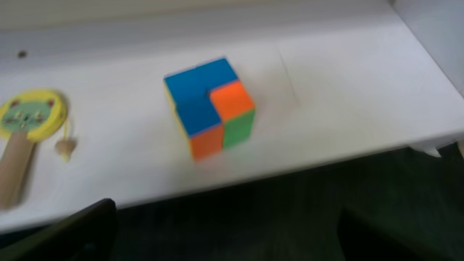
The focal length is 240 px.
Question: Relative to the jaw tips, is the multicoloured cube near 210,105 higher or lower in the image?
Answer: higher

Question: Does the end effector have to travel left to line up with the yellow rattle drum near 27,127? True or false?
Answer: true

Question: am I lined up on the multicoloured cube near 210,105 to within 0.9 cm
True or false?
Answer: false

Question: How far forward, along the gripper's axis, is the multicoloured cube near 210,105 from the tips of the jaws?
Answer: 84 mm

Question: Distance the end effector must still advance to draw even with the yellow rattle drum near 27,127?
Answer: 100 mm

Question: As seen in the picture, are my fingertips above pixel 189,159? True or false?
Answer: false

